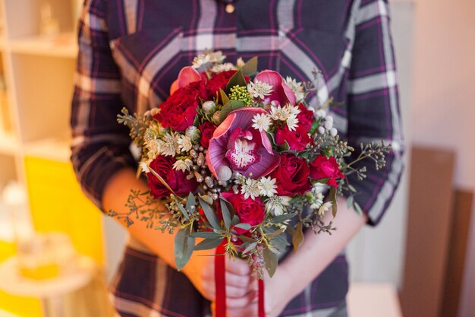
The physical width of the red rose at x=168, y=178 comes out to 6.1 cm.
The true width of the green leaf at x=183, y=248 is 2.2 cm.
The real-world length of the green leaf at x=183, y=248 comes to approximately 5.3 cm.
Looking through the camera, the red rose at x=168, y=178 is about 100.7 cm away.
The estimated depth of the bouquet at x=240, y=163 from the camera is 98.4 cm.
The bouquet at x=240, y=163 is approximately 33.0 cm in width.
